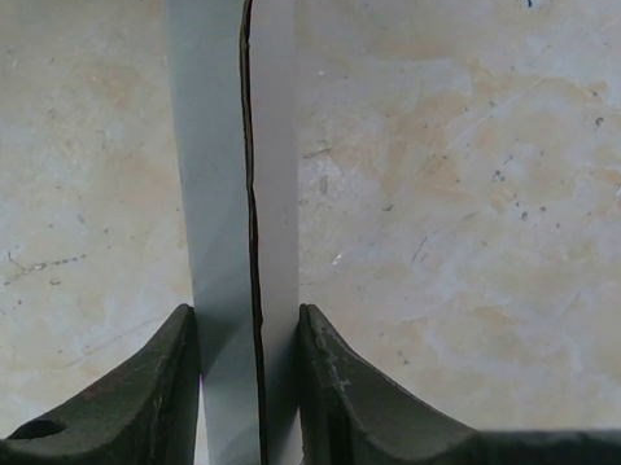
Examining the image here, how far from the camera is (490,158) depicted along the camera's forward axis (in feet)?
0.695

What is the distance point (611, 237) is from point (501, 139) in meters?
0.065

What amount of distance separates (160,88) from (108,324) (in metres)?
0.092

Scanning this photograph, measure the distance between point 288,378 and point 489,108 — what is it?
13.0 cm

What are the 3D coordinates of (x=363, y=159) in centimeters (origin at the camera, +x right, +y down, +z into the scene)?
(1.9, -2.6, 20.5)

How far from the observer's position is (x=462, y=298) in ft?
0.753

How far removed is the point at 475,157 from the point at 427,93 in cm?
3.1

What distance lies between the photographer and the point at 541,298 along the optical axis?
0.235 metres

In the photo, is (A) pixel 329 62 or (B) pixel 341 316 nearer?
(A) pixel 329 62

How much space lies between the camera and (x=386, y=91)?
0.651ft

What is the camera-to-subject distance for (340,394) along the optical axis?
3.52 inches

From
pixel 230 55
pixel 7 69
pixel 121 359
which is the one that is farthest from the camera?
pixel 121 359

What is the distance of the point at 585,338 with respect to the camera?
0.244 metres

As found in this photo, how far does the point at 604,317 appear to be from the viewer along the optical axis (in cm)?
24.2

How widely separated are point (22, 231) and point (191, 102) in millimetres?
122

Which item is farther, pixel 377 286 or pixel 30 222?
pixel 377 286

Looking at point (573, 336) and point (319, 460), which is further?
point (573, 336)

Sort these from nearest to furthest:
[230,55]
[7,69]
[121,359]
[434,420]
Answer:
[434,420]
[230,55]
[7,69]
[121,359]

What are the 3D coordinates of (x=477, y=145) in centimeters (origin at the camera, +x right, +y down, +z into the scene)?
(6.1, -3.2, 21.0)

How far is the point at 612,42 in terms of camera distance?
0.204 m

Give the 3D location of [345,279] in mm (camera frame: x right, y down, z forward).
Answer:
(13, 18, 219)

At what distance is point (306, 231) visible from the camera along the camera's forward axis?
211 mm

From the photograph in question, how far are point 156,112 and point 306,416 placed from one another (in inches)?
4.61
